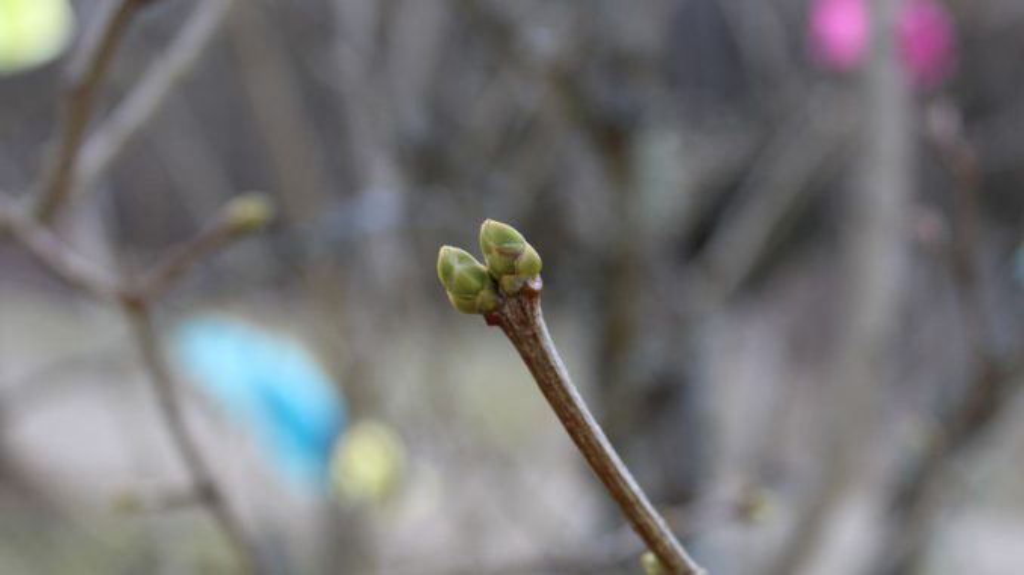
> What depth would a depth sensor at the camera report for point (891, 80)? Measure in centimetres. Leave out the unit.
44.5
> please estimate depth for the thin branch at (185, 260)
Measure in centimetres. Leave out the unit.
35.7
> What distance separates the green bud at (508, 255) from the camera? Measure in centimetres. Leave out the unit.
22.9
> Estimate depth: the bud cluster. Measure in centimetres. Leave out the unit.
23.1
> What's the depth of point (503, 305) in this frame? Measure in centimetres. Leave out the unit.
23.0
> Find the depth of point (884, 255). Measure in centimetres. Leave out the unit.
44.9
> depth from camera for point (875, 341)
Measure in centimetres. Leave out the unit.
45.7
